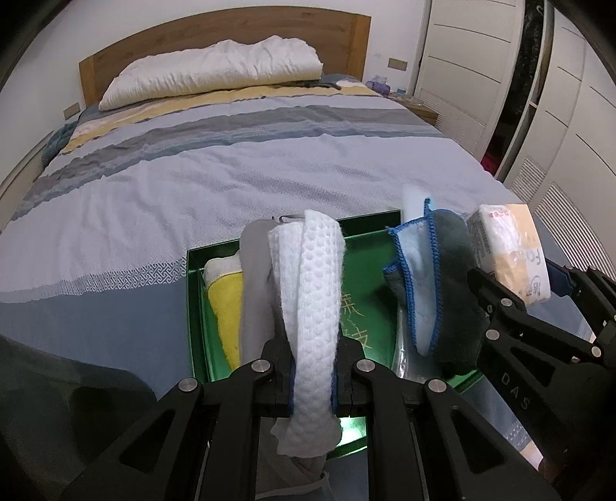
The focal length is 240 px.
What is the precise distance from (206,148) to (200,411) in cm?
47.2

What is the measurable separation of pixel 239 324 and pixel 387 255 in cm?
18.0

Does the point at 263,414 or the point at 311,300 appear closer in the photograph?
the point at 263,414

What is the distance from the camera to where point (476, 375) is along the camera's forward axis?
17.0cm

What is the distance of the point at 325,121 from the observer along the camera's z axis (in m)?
0.527

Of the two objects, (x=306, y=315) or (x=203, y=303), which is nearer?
(x=306, y=315)

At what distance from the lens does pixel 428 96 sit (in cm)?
116.6

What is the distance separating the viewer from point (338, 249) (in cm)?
11.6

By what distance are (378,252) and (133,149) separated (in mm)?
608

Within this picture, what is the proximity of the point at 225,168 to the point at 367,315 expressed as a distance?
0.312 m

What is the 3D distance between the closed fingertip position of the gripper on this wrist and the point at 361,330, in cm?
9.6

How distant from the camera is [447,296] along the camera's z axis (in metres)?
0.164

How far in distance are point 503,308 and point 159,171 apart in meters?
0.492

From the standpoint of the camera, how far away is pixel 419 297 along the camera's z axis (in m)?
0.188

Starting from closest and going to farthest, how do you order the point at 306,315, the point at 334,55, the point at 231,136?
the point at 306,315 < the point at 231,136 < the point at 334,55

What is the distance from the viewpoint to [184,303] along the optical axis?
0.211m

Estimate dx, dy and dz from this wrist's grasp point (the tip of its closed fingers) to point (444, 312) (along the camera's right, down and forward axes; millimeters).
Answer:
(105, 6, 30)

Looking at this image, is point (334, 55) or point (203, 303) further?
point (334, 55)

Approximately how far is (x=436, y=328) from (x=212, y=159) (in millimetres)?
420

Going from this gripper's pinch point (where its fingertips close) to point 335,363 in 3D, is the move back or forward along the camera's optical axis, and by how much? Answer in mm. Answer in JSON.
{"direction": "back", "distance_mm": 42}

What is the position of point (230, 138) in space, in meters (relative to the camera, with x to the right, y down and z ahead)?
(-0.166, -0.256, 0.442)

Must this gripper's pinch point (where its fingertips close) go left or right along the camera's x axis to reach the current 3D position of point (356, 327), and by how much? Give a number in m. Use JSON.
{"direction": "right", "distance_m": 0.043}

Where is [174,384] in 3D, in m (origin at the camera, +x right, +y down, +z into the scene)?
(-0.116, 0.107, 0.162)

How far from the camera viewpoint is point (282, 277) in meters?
0.106

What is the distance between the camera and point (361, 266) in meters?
0.253

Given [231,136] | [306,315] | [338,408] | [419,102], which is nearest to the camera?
[338,408]

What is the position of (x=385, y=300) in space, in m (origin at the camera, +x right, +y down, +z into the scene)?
(0.076, 0.040, 0.230)
